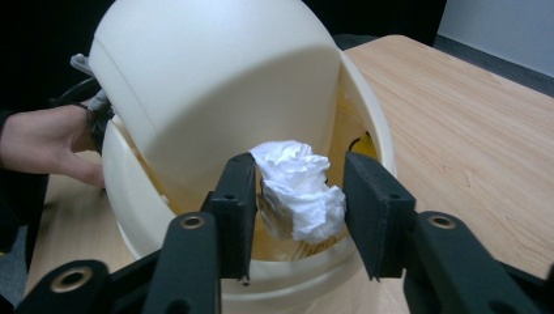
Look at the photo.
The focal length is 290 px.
Distance, the lid at (214, 84) to the crumpled white paper wad at (298, 187)? (Unit: centimetres) Use a full sentence.
=> The Euclidean distance from the lid at (214, 84) to the crumpled white paper wad at (298, 187) measures 4.3 cm.
Distance, the spot at (376, 198) to the spot at (399, 21)? (Unit: centimetres) Use a full sentence.
=> The Euclidean distance from the spot at (376, 198) to the spot at (399, 21) measures 160.7 cm.
Distance, the spot at (201, 13) to the spot at (75, 251)? (Unit: centimetres) Use a full sentence.
=> The Euclidean distance from the spot at (201, 13) to the spot at (75, 251) measures 29.0 cm.
Distance, the spot at (395, 226) to the spot at (106, 92)? (Unit: centimetres) Use a full sentence.
=> The Euclidean distance from the spot at (395, 226) to the spot at (106, 92) measures 9.8 cm.
How far is the spot at (395, 226) from me, looking through this camera? (Unit: centimetres) Use a full sentence.
=> The camera sees the spot at (395, 226) at a depth of 6.9 cm.
